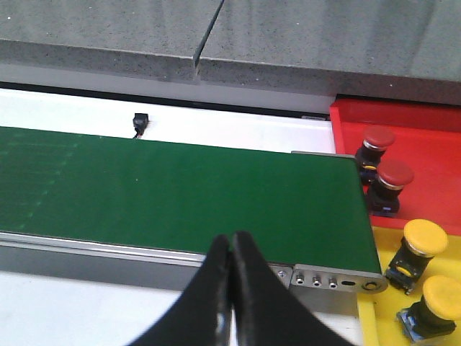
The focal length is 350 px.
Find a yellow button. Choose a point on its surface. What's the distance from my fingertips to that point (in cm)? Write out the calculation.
Where the fingertips would meet: at (237, 262), depth ≈ 11.7 cm
Yellow button: at (441, 290), depth ≈ 28.9 cm
Forward = object depth − fingertip depth = 28.9 − 11.7 = 17.2 cm
Right of the fingertips ≈ 16.9 cm
Down from the fingertips ≈ 6.9 cm
Distance = √(forward² + right² + down²) = √(17.2² + 16.9² + 6.9²) = 25.1 cm
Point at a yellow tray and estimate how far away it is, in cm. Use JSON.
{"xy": [382, 328], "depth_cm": 34.0}
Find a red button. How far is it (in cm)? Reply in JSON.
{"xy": [394, 172], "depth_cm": 38.8}
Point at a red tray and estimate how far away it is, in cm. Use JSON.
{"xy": [426, 130], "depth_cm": 56.9}
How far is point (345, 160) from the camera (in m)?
0.414
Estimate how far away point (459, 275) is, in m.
0.387
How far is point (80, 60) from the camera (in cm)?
56.5
